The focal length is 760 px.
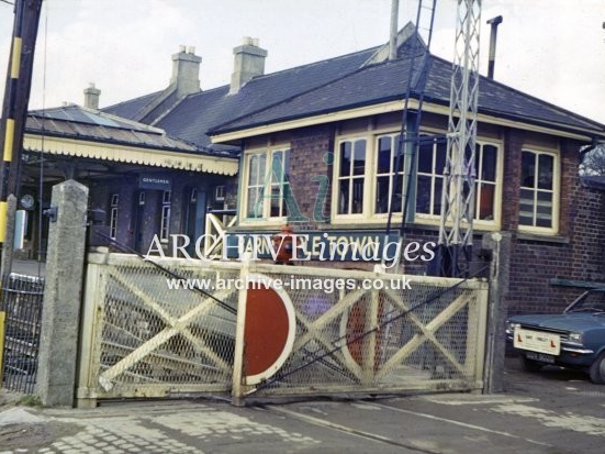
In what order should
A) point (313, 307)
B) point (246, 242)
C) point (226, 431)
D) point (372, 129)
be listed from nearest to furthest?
1. point (226, 431)
2. point (313, 307)
3. point (372, 129)
4. point (246, 242)

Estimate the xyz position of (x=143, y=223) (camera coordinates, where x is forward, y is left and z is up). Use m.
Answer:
(24.22, 5.09, 0.11)

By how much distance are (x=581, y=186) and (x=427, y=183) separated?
4114mm

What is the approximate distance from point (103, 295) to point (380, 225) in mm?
7582

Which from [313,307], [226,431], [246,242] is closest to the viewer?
[226,431]

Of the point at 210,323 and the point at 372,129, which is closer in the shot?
the point at 210,323

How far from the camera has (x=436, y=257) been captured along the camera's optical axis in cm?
1180

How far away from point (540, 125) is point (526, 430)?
884 centimetres

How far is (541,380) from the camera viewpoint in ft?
39.3

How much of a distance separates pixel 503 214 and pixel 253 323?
8.75 m

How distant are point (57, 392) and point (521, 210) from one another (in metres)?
11.0

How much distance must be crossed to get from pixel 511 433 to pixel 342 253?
293 inches

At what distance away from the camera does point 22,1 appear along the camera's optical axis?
24.3 feet

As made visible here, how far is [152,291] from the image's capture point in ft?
24.4

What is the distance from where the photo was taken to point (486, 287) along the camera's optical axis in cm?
1009

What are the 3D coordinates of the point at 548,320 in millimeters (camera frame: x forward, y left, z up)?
(12660, -4065, -1543)

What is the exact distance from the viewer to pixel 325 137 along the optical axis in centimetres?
1554

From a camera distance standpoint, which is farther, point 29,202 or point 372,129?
point 29,202

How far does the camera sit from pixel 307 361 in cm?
836

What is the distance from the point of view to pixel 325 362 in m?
8.52

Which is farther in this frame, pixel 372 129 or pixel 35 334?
pixel 372 129

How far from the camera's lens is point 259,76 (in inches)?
1090

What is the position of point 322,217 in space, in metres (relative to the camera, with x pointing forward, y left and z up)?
(15.40, -0.40, 0.20)
